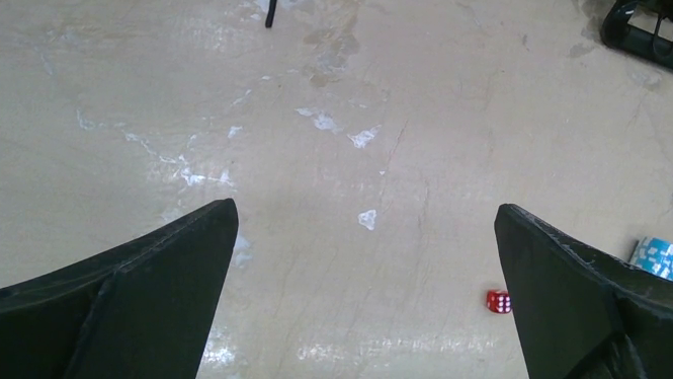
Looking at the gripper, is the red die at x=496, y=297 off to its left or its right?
Right.
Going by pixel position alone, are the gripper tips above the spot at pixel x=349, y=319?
Yes.
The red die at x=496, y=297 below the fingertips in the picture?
Yes.
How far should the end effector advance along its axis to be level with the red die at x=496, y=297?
Around 7.4 cm.
